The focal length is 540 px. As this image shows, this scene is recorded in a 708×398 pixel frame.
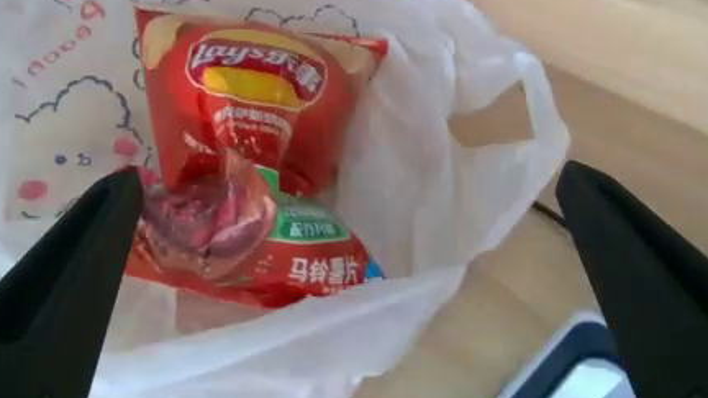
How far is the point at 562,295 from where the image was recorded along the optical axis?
1.090 feet

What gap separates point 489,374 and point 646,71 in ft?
0.886

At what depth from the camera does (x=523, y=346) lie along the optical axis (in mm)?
305

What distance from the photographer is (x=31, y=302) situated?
0.078 meters

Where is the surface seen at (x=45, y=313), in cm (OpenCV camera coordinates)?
(-4.5, 1.7, 7.4)

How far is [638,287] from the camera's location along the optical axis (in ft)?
0.304

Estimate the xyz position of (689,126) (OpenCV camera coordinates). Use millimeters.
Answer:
(251, -54, 418)

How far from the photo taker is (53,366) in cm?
7.3

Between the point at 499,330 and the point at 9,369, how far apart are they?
280mm

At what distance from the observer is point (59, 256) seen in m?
0.084

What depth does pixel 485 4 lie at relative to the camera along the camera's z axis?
18.08 inches

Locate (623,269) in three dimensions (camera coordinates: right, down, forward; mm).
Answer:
(47, 12, 98)

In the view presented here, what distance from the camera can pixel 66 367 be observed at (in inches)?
3.04

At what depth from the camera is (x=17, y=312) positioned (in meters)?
0.076
